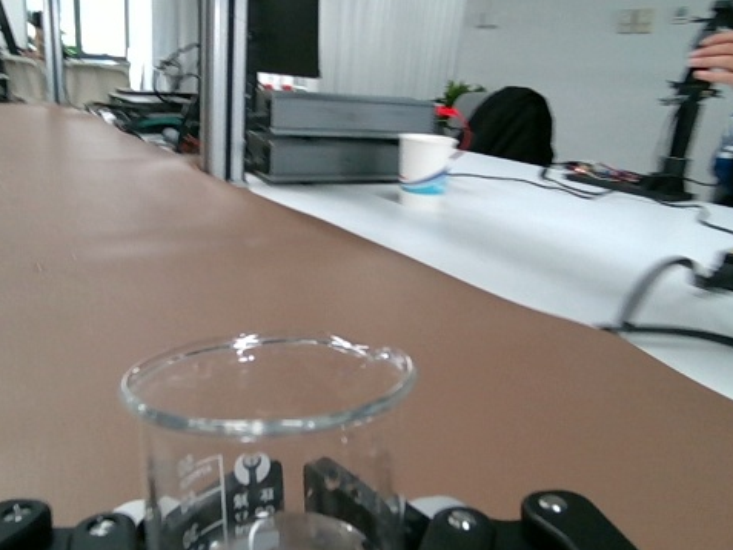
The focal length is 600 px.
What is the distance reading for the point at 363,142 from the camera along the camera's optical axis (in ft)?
2.75

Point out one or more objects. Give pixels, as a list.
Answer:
- clear glass cup (266, 466)

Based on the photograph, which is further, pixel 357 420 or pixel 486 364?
pixel 486 364

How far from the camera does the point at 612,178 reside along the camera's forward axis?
3.289ft

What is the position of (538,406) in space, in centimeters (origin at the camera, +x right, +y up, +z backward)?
(8.1, -6.2, -28.7)

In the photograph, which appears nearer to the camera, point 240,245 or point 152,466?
point 152,466

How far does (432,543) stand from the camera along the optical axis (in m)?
0.11

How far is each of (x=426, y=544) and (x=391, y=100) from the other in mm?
784

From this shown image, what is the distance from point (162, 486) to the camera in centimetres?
9.5

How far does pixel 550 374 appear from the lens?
31.9cm

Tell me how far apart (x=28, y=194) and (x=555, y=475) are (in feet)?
1.91

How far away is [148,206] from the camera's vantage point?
1.921ft

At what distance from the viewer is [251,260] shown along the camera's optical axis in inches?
17.88

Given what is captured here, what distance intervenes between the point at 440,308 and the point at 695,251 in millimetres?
386

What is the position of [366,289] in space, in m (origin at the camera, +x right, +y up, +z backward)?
(0.000, -0.010, -0.416)

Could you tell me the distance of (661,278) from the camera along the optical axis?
0.52 meters

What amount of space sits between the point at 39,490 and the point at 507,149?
72.07 inches

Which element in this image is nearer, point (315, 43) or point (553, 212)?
point (553, 212)
